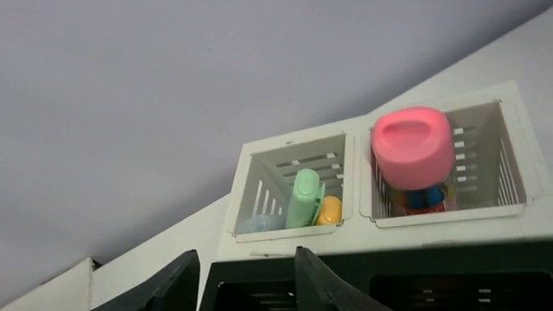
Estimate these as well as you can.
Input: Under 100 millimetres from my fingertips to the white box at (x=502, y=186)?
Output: nope
